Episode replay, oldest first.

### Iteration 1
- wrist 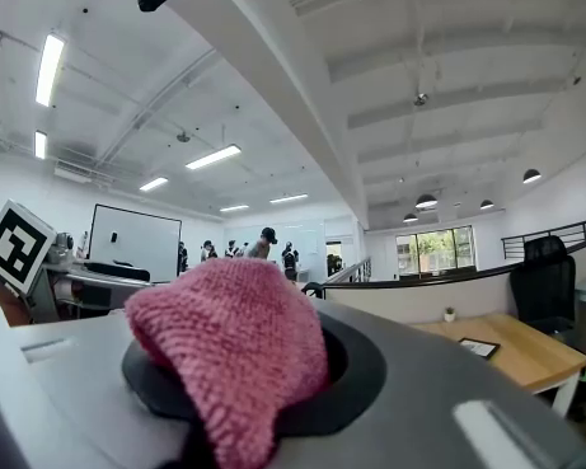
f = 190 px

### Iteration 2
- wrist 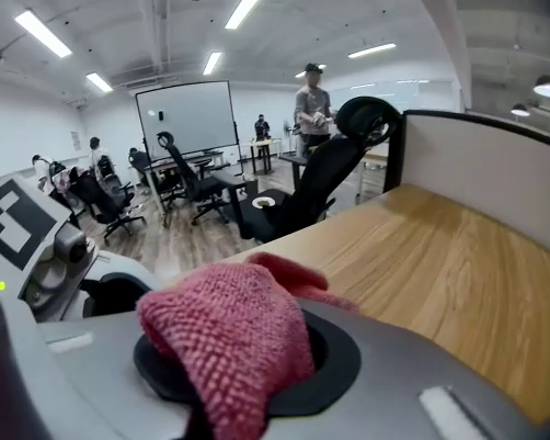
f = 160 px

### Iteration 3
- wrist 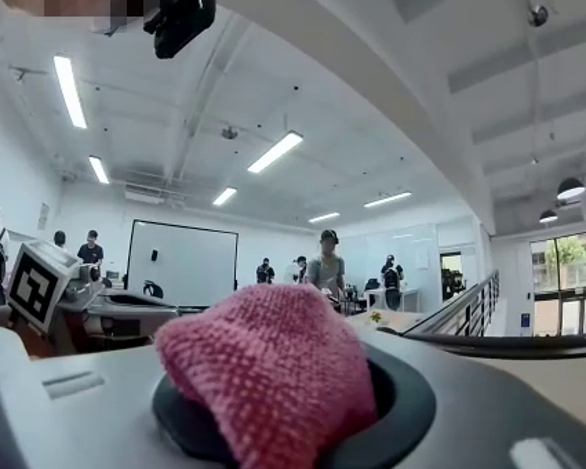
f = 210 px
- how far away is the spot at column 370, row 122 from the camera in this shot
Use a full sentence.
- In camera coordinates, the spot at column 370, row 122 has a depth of 3.07 m.
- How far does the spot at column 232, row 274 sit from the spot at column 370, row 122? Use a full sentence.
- A string stretched from the spot at column 370, row 122 to the spot at column 232, row 274 would measure 3.17 m.
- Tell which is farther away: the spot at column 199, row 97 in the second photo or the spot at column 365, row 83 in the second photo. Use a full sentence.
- Depth comparison of the spot at column 199, row 97 in the second photo and the spot at column 365, row 83 in the second photo: the farther is the spot at column 365, row 83 in the second photo.
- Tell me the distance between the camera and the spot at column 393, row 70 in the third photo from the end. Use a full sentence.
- The spot at column 393, row 70 in the third photo from the end is at a depth of 2.12 m.
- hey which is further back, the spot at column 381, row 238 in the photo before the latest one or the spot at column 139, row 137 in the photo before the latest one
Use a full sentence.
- Checking the spot at column 381, row 238 in the photo before the latest one against the spot at column 139, row 137 in the photo before the latest one, the farther from the camera turns out to be the spot at column 139, row 137 in the photo before the latest one.
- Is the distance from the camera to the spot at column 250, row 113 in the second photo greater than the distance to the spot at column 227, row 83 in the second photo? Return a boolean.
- True
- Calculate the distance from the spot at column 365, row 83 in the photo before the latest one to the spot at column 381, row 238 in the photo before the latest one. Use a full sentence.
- In the real scene, the spot at column 365, row 83 in the photo before the latest one and the spot at column 381, row 238 in the photo before the latest one are separated by 5.85 m, point to point.
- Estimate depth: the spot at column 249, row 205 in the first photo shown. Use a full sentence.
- The depth at the spot at column 249, row 205 in the first photo shown is 6.75 m.
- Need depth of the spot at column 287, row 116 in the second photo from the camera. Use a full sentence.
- From the look of it, the spot at column 287, row 116 in the second photo is 5.45 m from the camera.
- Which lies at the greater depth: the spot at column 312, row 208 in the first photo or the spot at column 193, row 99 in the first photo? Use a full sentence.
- From the camera's viewpoint, the farther of the spot at column 312, row 208 in the first photo and the spot at column 193, row 99 in the first photo is the spot at column 312, row 208 in the first photo.
